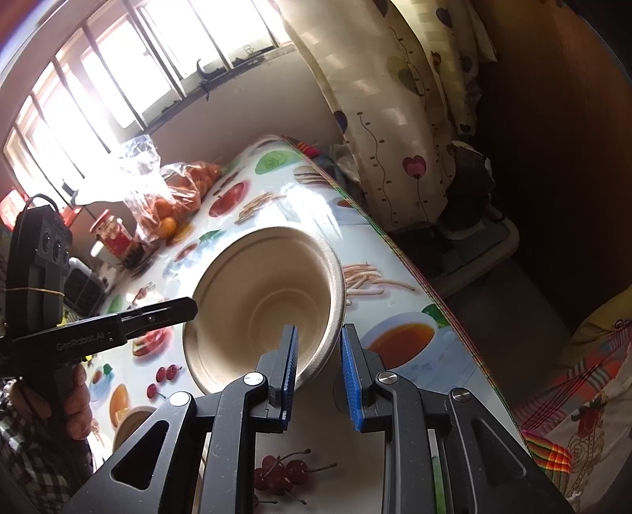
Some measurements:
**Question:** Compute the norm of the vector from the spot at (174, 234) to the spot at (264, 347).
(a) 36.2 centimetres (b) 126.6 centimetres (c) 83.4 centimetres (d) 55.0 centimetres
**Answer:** a

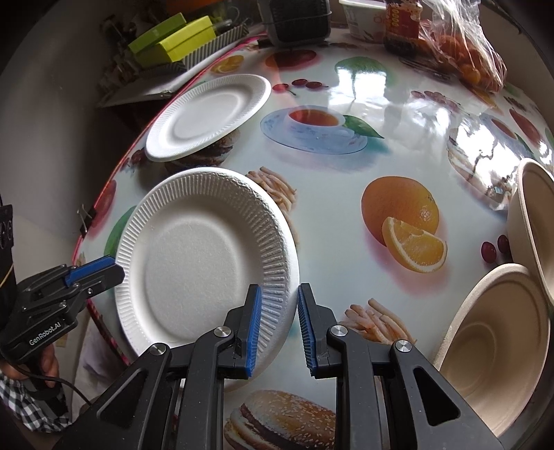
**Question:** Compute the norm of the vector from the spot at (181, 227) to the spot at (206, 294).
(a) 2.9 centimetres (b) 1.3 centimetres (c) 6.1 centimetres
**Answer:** c

